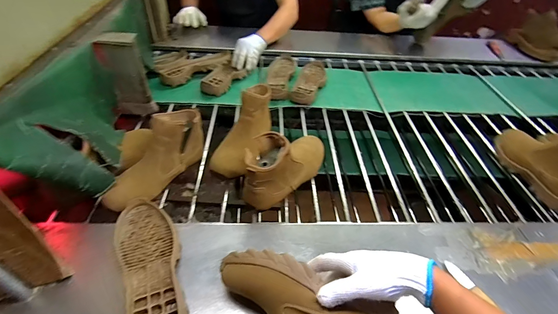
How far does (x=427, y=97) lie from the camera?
3.468ft

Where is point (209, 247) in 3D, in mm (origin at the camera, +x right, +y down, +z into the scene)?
(-131, 170, 542)

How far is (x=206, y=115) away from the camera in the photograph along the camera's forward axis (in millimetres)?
947

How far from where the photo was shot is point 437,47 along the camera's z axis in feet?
4.189

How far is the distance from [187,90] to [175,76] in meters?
0.071

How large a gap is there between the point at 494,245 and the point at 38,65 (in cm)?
94.7

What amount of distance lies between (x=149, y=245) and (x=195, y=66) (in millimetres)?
683

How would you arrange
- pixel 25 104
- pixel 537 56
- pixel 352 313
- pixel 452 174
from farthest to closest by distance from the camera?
1. pixel 537 56
2. pixel 452 174
3. pixel 25 104
4. pixel 352 313

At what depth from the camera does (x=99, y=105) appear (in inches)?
27.64

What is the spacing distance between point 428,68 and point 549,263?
2.932 ft

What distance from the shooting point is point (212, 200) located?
0.969 m

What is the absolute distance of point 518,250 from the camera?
57.2 cm

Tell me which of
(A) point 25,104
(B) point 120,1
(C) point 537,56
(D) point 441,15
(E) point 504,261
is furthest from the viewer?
(C) point 537,56

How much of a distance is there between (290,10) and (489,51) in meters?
0.918

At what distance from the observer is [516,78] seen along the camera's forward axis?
3.983 ft

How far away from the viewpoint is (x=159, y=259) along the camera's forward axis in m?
0.504

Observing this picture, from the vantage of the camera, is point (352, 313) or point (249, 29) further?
point (249, 29)

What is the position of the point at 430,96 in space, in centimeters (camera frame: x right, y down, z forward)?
(55.5, -22.3, 106.0)

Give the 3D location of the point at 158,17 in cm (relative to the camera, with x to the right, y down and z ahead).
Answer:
(-46.1, -52.9, 109.9)

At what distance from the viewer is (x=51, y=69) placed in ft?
1.864

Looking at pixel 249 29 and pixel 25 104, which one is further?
pixel 249 29

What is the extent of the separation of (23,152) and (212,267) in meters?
0.376
